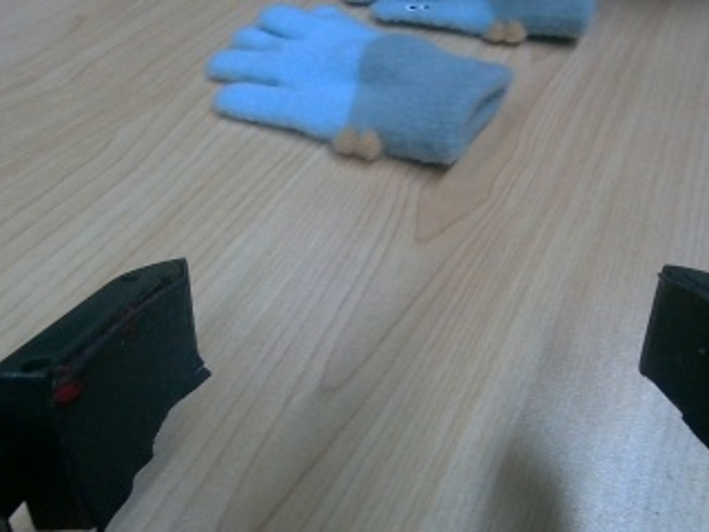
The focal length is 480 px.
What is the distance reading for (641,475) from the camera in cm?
10.8

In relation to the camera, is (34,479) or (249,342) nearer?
(34,479)

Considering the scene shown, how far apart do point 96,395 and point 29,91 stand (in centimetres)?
20.4

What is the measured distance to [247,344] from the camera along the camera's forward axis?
133 mm

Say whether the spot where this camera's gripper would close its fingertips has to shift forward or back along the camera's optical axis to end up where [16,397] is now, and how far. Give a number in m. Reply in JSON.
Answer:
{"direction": "back", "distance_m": 0.053}

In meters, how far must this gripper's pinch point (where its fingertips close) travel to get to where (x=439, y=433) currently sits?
0.035

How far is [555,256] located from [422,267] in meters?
0.043

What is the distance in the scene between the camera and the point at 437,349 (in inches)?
5.12

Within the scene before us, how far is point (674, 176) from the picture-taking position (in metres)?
0.170

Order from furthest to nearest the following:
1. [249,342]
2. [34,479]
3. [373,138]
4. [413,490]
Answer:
[373,138] → [249,342] → [413,490] → [34,479]

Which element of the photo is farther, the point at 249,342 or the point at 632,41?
the point at 632,41

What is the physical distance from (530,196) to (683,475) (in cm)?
9.4

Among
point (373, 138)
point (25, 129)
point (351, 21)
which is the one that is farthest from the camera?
point (351, 21)

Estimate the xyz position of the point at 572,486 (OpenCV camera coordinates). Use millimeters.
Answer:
(50, 51, 108)

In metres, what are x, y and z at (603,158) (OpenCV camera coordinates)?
(0.094, -0.041, 0.177)

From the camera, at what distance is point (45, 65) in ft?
0.740

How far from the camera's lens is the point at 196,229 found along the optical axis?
16.0 cm

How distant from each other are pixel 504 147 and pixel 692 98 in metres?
0.093

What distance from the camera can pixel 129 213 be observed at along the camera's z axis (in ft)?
0.541

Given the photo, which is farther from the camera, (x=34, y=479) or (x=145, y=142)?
(x=145, y=142)

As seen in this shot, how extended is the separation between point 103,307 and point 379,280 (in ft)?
0.279

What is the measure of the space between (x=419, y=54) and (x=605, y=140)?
81 millimetres

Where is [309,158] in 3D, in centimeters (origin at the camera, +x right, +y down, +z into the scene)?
(-1.7, -4.0, 18.0)

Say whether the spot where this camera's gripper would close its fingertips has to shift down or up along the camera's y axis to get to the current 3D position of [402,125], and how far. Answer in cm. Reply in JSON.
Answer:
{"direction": "up", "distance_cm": 5.6}

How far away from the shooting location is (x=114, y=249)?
15.5cm

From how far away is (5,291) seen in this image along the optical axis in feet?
0.481

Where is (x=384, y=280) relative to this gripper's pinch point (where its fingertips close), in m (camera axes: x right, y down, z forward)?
(-0.006, -0.002, 0.033)
